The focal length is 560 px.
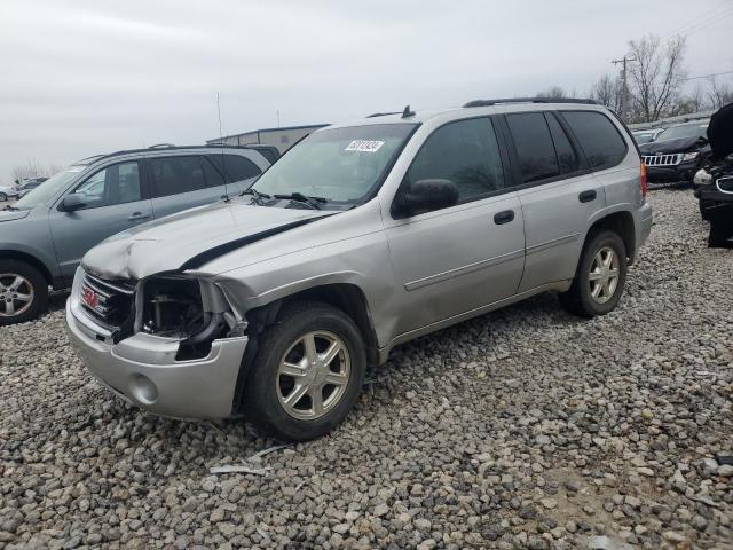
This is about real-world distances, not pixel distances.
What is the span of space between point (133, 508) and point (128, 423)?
0.86m

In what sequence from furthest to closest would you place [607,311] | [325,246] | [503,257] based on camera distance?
[607,311] > [503,257] > [325,246]

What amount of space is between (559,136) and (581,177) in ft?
1.24

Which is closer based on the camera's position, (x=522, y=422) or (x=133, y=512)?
(x=133, y=512)

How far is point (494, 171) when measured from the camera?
4074mm

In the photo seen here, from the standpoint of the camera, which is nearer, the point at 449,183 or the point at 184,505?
the point at 184,505

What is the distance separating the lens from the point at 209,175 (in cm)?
738

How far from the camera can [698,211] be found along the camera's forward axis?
10062mm

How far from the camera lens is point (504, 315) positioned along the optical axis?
508 centimetres

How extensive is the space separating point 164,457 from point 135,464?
15 centimetres

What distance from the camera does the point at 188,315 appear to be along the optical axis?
3.01 m

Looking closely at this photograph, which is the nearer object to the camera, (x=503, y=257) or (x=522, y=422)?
(x=522, y=422)

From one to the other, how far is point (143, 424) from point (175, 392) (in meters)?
0.90

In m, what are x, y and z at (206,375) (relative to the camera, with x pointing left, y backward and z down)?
(0.81, -2.80, 0.51)

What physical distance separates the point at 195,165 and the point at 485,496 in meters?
5.95

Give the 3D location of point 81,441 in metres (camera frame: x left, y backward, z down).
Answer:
(1.73, -3.38, 1.01)

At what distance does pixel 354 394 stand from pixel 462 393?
2.71 ft

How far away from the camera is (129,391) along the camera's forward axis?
2.96 meters

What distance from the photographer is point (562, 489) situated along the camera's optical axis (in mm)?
2717

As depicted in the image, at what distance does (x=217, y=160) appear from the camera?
748cm

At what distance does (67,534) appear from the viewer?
8.55 ft

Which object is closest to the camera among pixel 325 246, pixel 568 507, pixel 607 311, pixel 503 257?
pixel 568 507

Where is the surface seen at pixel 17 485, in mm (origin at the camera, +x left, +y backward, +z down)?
(1869, -2982, 1126)
